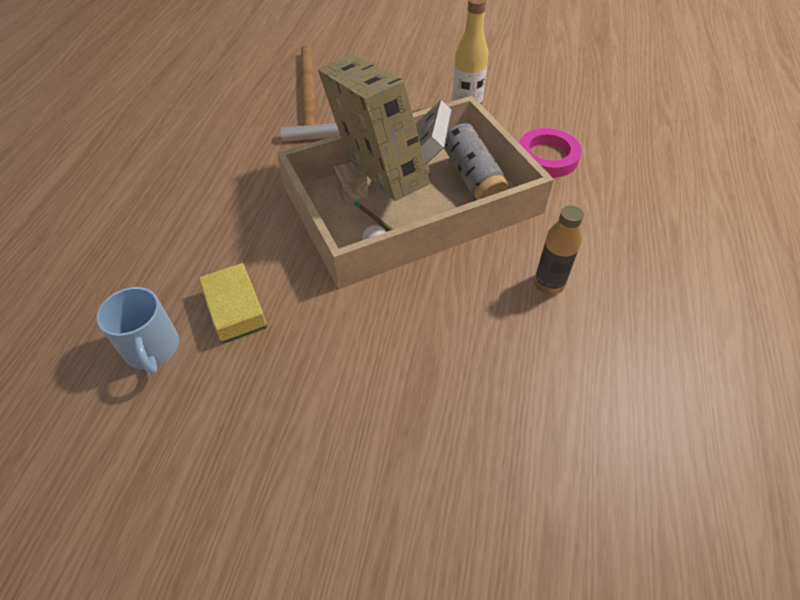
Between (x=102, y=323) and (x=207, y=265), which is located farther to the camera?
(x=207, y=265)

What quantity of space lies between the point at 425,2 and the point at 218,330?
1.071 m

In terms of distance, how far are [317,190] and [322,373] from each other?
1.217ft

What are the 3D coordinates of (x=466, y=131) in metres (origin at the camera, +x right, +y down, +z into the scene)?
(0.114, -0.288, 0.966)

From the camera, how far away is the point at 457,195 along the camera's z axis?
0.991m

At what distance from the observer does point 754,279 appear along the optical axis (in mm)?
878

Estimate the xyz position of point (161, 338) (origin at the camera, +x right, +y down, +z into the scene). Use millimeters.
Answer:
(-322, 52, 762)

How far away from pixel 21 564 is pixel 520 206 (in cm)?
81.9

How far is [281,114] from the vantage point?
114.2 cm

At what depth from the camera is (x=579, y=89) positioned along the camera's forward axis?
1.192 meters

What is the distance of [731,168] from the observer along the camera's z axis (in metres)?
1.037

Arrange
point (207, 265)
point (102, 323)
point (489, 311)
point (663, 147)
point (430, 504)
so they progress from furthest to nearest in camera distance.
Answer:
point (663, 147), point (207, 265), point (489, 311), point (102, 323), point (430, 504)

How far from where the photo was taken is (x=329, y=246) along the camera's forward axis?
2.695ft

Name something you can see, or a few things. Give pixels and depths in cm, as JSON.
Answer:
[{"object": "mug", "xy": [143, 340], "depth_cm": 73.9}, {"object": "block", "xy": [350, 182], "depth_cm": 95.2}]

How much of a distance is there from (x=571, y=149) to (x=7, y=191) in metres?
1.018

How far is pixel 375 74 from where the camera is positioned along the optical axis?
0.800m

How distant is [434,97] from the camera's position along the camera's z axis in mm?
1176

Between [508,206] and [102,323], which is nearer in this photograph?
[102,323]
